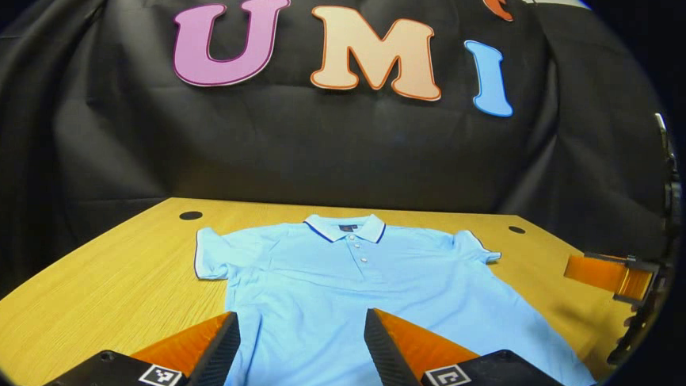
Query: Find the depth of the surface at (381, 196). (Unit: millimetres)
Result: about 646 mm
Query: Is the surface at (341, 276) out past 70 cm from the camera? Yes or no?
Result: no
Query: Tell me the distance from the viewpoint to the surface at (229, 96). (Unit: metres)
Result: about 0.518 m
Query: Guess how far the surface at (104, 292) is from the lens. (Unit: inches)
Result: about 7.2 in
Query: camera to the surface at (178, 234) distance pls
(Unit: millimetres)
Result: about 387 mm
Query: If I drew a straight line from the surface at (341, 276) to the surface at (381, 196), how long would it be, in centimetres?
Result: about 35.5 cm
